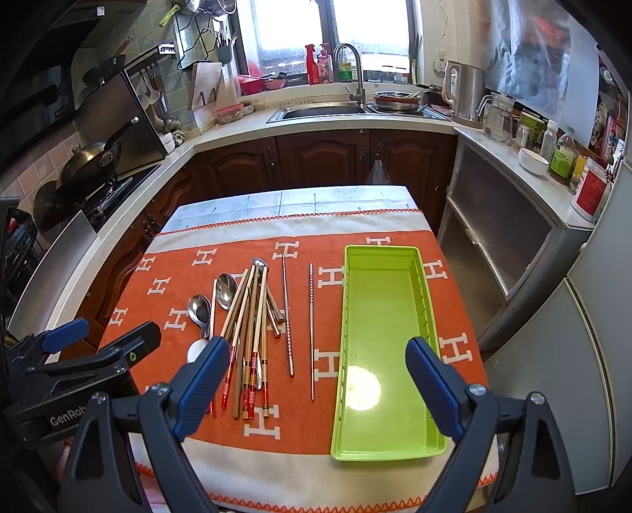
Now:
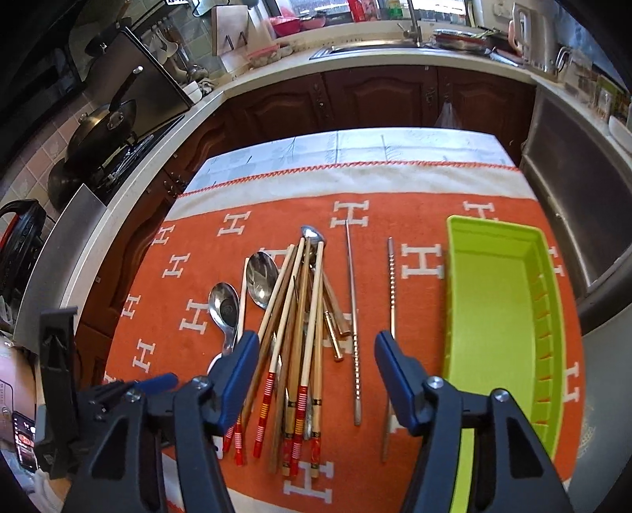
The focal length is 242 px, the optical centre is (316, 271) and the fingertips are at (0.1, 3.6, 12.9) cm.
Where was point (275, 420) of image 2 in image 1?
[236, 377]
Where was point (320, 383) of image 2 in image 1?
[266, 351]
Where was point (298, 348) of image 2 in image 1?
[250, 331]
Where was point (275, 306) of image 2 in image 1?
[235, 307]
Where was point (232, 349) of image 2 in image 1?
[206, 339]
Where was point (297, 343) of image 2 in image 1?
[250, 328]
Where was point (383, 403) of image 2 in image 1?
[308, 361]
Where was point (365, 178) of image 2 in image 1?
[298, 226]
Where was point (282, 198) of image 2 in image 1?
[239, 240]
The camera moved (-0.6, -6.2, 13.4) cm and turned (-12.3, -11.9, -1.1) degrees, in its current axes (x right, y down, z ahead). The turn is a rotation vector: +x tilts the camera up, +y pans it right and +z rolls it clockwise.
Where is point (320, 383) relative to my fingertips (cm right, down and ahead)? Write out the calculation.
In image 1: (266, 351)
Lens distortion: small
Corrected for the turn = (266, 351) rotated by (12.3, 11.9, 1.1) degrees = (317, 295)
Parallax in y = 295 - 383 = -88 px
Pixels from centre = 295 - 271 = 24 px
Depth = (focal length * move down - pixels from centre * move ahead) / parallax = (242 * (-6.2) - 24 * 13.4) / (-88) = (-1500.4 - 321.6) / (-88) = -1822 / (-88) = 20.7 cm
Right of the camera ~ 0.4 cm
Down from the camera ~ 10.3 cm
Offset = (right, down, depth) - fingertips = (0.4, 10.3, 20.7) - (0.1, 3.6, 12.9) = (0.3, 6.7, 7.8) cm
Between the fingers? no
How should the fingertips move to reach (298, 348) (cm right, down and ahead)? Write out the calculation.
In image 1: (250, 331)
Lens distortion: small
Corrected for the turn = (250, 331) rotated by (12.3, 11.9, 1.1) degrees = (302, 276)
Parallax in y = 276 - 348 = -72 px
Pixels from centre = 276 - 271 = 5 px
Depth = (focal length * move down - pixels from centre * move ahead) / parallax = (242 * (-6.2) - 5 * 13.4) / (-72) = (-1500.4 - 67) / (-72) = -1567.4 / (-72) = 21.8 cm
Right of the camera ~ -1.7 cm
Down from the camera ~ 7.1 cm
Offset = (right, down, depth) - fingertips = (-1.7, 7.1, 21.8) - (0.1, 3.6, 12.9) = (-1.8, 3.5, 8.9) cm
Between the fingers? no
